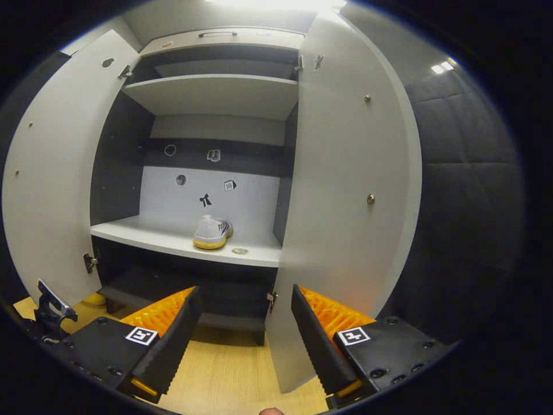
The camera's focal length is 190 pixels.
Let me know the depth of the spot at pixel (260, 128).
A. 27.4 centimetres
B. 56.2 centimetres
B. 56.2 centimetres
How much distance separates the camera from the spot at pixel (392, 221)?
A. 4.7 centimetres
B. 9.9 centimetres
B. 9.9 centimetres
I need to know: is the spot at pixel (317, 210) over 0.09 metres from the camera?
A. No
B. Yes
B. Yes
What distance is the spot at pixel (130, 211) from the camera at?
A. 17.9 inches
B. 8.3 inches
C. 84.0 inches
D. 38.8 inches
A. 17.9 inches
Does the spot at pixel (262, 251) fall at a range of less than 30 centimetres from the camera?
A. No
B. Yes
A. No
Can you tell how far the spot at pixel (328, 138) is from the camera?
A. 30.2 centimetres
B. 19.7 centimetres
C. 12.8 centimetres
B. 19.7 centimetres
